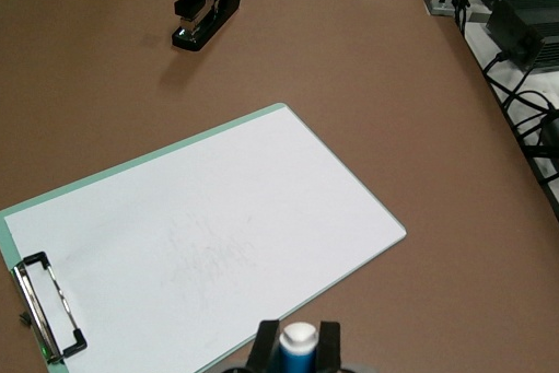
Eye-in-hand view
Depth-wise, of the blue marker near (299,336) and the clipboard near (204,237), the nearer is the blue marker.
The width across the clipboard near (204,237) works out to 300 mm.
